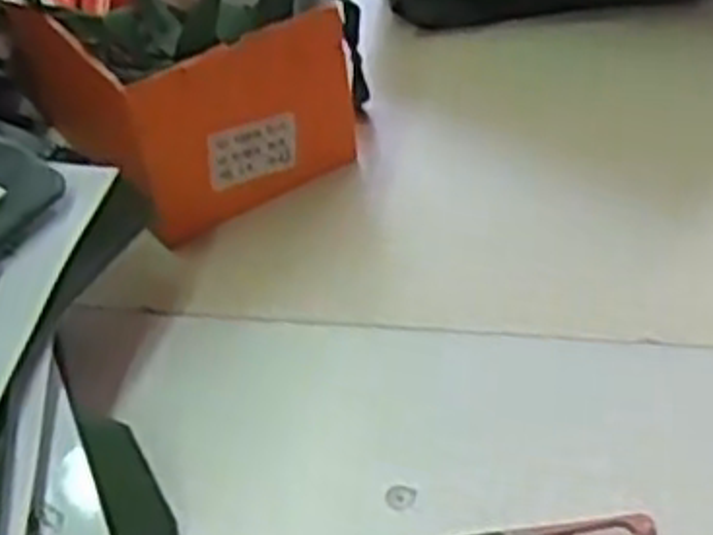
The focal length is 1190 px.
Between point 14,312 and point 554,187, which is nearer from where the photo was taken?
point 14,312

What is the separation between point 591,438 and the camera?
1.958ft

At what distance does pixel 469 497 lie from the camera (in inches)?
22.61

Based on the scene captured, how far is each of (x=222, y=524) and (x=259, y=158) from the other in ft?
0.817

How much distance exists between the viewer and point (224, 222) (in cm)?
75.9

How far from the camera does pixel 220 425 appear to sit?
621 millimetres

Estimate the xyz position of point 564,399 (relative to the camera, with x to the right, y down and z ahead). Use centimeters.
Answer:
(10.7, 6.8, 61.1)

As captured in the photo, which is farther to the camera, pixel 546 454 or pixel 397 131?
pixel 397 131

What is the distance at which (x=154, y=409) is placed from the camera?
0.625 m

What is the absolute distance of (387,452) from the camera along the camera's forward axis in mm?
602

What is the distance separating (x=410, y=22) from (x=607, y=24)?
0.156 meters

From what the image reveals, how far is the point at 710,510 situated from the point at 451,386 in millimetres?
146

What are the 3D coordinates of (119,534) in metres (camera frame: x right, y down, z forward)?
(-0.108, 0.122, 0.572)

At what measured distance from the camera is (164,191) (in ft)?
2.358

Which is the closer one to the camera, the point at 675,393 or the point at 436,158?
the point at 675,393

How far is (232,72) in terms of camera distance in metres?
0.695

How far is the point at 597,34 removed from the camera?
92.2cm

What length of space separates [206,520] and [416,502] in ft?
0.325

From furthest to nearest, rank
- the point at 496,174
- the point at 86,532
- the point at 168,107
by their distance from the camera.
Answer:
the point at 496,174 > the point at 168,107 > the point at 86,532

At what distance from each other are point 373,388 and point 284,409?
0.047 metres

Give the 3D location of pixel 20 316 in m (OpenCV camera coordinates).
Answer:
(-0.168, 0.024, 0.621)

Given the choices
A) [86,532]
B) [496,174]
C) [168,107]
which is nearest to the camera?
[86,532]

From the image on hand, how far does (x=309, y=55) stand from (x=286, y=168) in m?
0.078
